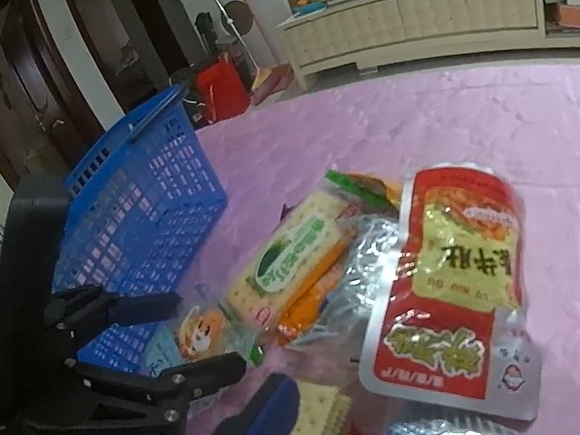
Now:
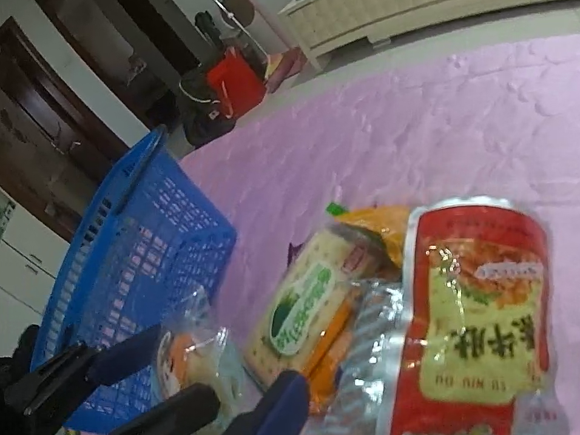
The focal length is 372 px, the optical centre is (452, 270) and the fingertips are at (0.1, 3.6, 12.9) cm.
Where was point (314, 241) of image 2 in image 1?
[310, 200]
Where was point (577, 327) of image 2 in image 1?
[545, 274]
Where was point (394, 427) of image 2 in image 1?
[386, 320]
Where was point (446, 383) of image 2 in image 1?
[436, 285]
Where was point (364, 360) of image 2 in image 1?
[360, 267]
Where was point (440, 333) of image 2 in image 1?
[433, 249]
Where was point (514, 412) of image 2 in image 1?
[494, 323]
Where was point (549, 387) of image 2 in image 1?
[523, 317]
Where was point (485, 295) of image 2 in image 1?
[471, 228]
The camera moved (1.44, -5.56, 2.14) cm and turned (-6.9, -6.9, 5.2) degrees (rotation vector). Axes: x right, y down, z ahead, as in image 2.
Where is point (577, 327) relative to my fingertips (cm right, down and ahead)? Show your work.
In image 1: (545, 274)
Lens distortion: small
Without the rotation = (545, 274) rotated by (6.9, 6.9, -5.2) degrees = (593, 217)
Disparity in y = 217 - 327 = -110 px
Pixels from centre = 217 - 270 = -53 px
Depth = (focal length · move down - pixels from centre · move ahead) / disparity = (372 · (-5.56) - (-53) · 2.14) / (-110) = (-2068.32 - (-113.42)) / (-110) = -1954.9 / (-110) = 17.8 cm
Right of the camera ≈ 6.3 cm
Down from the camera ≈ 2.9 cm
Offset = (right, down, depth) - fingertips = (6.3, 2.9, 17.8) - (0.1, 3.6, 12.9) = (6.2, -0.7, 4.9) cm
Would the fingertips close on that exact spot? no
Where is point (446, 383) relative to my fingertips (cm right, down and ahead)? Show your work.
In image 1: (436, 285)
Lens distortion: small
Without the rotation = (436, 285) rotated by (6.9, 6.9, -5.2) degrees = (480, 239)
Disparity in y = 239 - 383 = -144 px
Pixels from centre = 239 - 270 = -31 px
Depth = (focal length · move down - pixels from centre · move ahead) / disparity = (372 · (-5.56) - (-31) · 2.14) / (-144) = (-2068.32 - (-66.34)) / (-144) = -2001.98 / (-144) = 13.9 cm
Right of the camera = (x - centre x) · depth / focal length = (446 - 452) · 13.9 / 372 = -0.2 cm
Down from the camera = (y - centre y) · depth / focal length = (383 - 270) · 13.9 / 372 = 4.2 cm
Offset = (right, down, depth) - fingertips = (-0.2, 4.2, 13.9) - (0.1, 3.6, 12.9) = (-0.3, 0.6, 1.0) cm
Would the fingertips close on that exact spot? maybe
